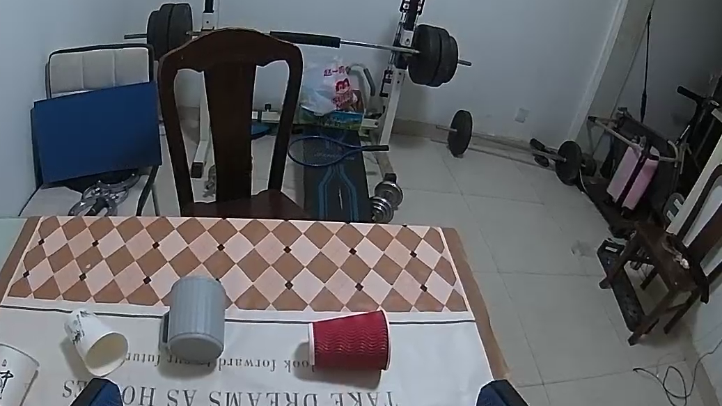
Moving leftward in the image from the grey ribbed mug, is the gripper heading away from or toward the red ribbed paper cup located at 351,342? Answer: Away from
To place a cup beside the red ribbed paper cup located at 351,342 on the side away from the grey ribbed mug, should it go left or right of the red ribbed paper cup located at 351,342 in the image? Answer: Right
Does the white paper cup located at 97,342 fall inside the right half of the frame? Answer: No
